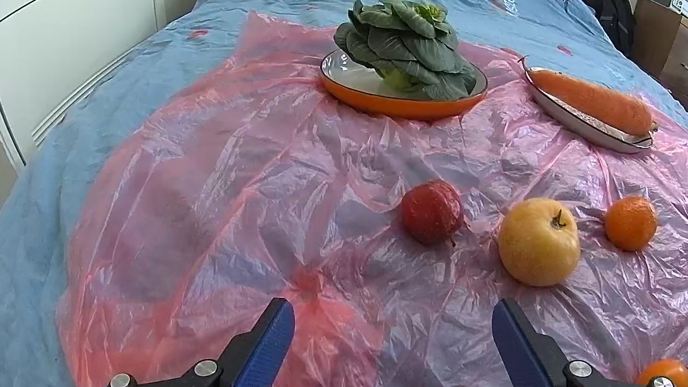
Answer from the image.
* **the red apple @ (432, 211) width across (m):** 0.036
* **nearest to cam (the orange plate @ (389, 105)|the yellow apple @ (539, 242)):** yellow apple
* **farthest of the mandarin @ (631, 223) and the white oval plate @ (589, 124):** white oval plate
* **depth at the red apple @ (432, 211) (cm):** 17.3
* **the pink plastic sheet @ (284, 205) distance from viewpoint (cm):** 17.1
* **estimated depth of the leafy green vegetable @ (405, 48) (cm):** 25.5
